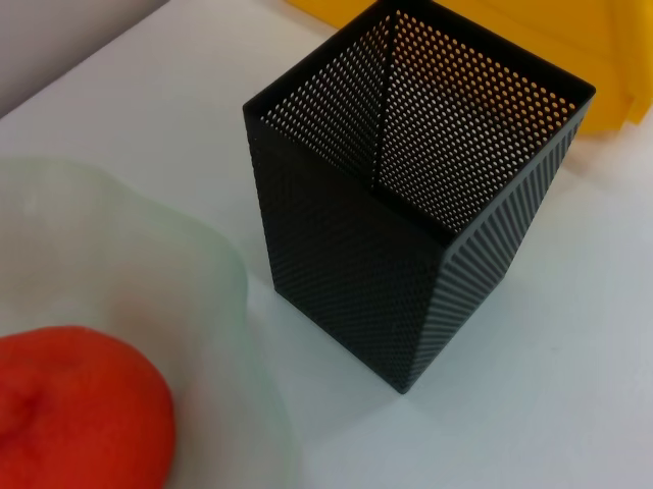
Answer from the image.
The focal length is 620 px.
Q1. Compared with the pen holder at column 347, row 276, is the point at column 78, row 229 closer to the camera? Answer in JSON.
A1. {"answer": false}

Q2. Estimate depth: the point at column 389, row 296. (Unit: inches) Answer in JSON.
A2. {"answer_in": 7.4}

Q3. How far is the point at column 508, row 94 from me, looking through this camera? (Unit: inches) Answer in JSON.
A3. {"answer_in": 7.8}

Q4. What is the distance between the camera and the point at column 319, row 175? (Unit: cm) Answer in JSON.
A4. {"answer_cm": 16.7}

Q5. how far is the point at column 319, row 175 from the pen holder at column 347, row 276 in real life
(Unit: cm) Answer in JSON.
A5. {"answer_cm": 4.6}

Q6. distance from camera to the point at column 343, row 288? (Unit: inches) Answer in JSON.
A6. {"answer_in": 8.3}

